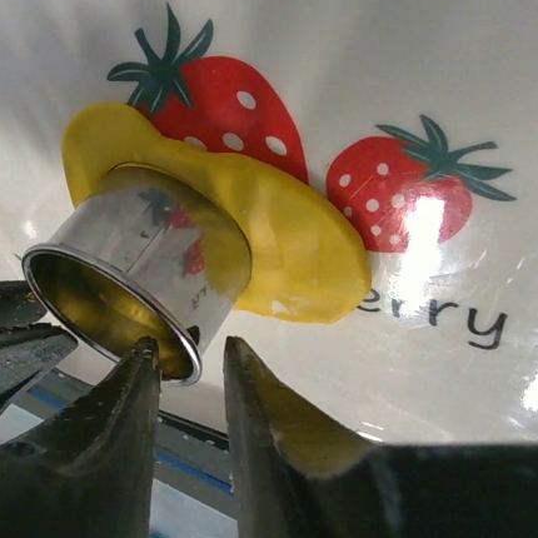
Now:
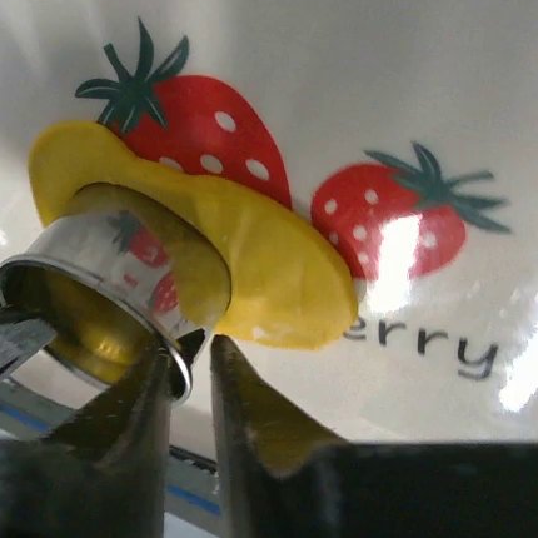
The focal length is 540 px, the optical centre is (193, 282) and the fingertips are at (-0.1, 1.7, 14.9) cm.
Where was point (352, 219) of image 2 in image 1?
[365, 191]
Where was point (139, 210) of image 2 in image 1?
[164, 189]
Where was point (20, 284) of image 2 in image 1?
[45, 270]
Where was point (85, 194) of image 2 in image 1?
[115, 174]
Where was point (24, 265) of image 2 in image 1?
[47, 254]
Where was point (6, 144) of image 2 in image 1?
[42, 128]
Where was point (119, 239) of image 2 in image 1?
[143, 219]
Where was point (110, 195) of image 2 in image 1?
[138, 175]
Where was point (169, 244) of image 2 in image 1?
[191, 221]
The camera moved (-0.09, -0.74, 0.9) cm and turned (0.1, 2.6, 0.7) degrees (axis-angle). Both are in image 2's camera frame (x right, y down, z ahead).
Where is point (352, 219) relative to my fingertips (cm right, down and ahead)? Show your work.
In image 1: (365, 191)
Lens distortion: small
Without the rotation = (365, 191) rotated by (-0.1, -2.6, -0.7) degrees = (337, 191)
Shift in y = 191 - 219 = -28 px
Pixels from centre = 191 - 282 = -91 px
Depth = (focal length × move down - pixels from centre × move ahead) / shift = (540 × (-0.74) - (-91) × 0.9) / (-28) = (-399.6 - (-81.9)) / (-28) = -317.7 / (-28) = 11.3 cm
Right of the camera = (x - centre x) × depth / focal length = (352 - 193) × 11.3 / 540 = 3.3 cm
Down from the camera = (y - centre y) × depth / focal length = (219 - 282) × 11.3 / 540 = -1.3 cm
From the fingertips = (right, down, depth) - fingertips = (3.3, -1.3, 11.3) - (-0.1, 1.7, 14.9) = (3.4, -3.0, -3.6) cm
Between the fingers? no
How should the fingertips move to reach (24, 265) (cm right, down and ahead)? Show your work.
In image 1: (47, 254)
Lens distortion: small
Without the rotation = (47, 254) rotated by (-0.1, -2.6, -0.7) degrees = (20, 257)
Shift in y = 257 - 265 = -8 px, too small to triangulate
Depth ≈ 14.6 cm
Right of the camera = (x - centre x) × depth / focal length = (24 - 193) × 14.6 / 540 = -4.6 cm
Down from the camera = (y - centre y) × depth / focal length = (265 - 282) × 14.6 / 540 = -0.5 cm
From the fingertips = (right, down, depth) - fingertips = (-4.6, -0.5, 14.6) - (-0.1, 1.7, 14.9) = (-4.5, -2.2, -0.3) cm
Between the fingers? maybe
